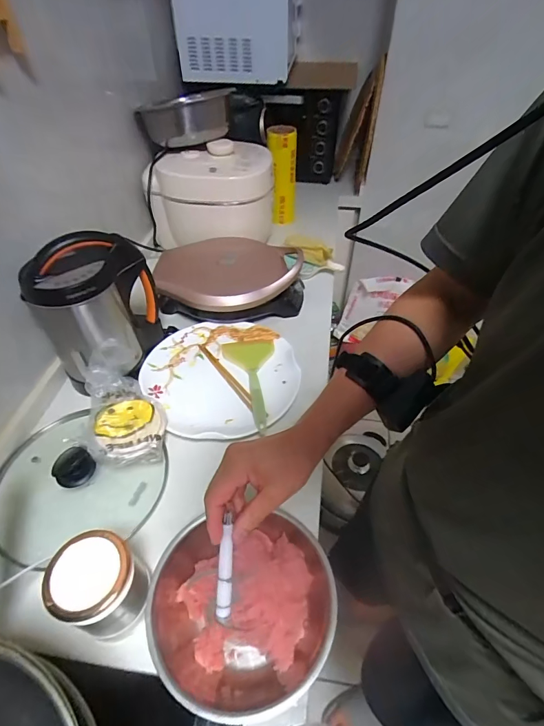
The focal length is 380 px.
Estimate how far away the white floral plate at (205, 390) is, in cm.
80.6
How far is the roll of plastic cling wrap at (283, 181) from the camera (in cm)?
127.4
